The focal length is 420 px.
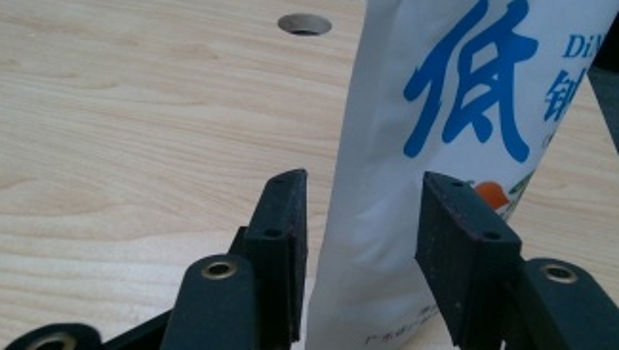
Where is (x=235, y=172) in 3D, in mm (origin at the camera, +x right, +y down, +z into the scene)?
(-41, -1, 234)

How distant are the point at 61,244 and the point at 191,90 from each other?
0.139m

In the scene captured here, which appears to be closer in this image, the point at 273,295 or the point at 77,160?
the point at 273,295

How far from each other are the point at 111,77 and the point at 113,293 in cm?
18.2

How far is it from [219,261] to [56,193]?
0.603 feet

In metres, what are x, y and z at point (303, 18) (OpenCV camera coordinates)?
(-0.005, -0.146, 0.393)

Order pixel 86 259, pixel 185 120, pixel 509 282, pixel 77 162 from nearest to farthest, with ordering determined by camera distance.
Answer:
pixel 509 282 → pixel 86 259 → pixel 77 162 → pixel 185 120

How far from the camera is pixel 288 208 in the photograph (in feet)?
0.278

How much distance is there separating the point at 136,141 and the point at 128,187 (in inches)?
1.51

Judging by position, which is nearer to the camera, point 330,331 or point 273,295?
point 273,295

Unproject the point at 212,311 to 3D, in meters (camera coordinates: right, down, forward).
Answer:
(-0.014, 0.020, 0.061)

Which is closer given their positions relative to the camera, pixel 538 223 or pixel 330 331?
pixel 330 331

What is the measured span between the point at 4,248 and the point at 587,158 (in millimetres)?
326

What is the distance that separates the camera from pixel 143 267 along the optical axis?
186 mm

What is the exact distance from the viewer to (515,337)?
0.069m

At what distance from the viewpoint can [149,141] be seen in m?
0.250

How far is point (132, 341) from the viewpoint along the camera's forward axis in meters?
0.065

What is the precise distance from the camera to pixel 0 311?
16.8 centimetres

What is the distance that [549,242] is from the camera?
0.671ft

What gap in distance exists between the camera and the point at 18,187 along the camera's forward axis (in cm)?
21.9

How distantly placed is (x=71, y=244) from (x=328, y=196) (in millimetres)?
125

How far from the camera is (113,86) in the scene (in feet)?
0.961

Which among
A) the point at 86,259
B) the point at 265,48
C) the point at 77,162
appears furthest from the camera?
the point at 265,48
